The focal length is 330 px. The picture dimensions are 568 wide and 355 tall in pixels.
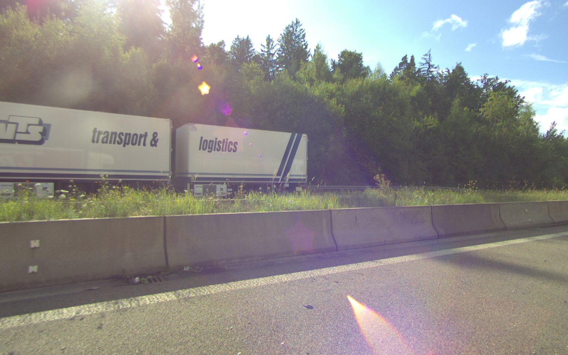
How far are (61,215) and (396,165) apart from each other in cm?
3828

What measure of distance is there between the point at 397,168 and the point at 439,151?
8.44 metres

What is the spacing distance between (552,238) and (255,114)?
87.9ft

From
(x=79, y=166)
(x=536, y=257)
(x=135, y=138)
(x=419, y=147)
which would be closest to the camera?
(x=536, y=257)

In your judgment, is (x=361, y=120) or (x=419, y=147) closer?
(x=361, y=120)

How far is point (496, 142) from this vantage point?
52537 millimetres

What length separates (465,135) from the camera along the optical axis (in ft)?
160

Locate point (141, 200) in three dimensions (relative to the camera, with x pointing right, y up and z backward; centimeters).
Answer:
(-273, -42, -634)

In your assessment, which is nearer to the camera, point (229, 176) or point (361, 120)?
point (229, 176)

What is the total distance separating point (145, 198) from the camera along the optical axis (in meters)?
6.73

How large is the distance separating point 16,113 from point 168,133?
5.97 m

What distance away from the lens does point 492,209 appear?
11.0m

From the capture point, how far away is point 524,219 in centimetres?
1184

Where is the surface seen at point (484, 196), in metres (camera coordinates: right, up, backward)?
(6.77, -0.62, -11.50)

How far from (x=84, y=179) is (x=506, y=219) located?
16730mm

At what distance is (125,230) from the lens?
513 cm

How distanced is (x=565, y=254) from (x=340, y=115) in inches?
1120

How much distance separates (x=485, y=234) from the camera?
9.19 metres

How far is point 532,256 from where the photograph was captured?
22.2 feet

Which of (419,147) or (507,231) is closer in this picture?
(507,231)

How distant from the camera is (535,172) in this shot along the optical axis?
200 feet

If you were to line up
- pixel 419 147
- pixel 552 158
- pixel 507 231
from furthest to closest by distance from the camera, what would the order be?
pixel 552 158 → pixel 419 147 → pixel 507 231

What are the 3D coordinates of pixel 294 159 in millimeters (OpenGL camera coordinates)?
(634, 1045, -20445)
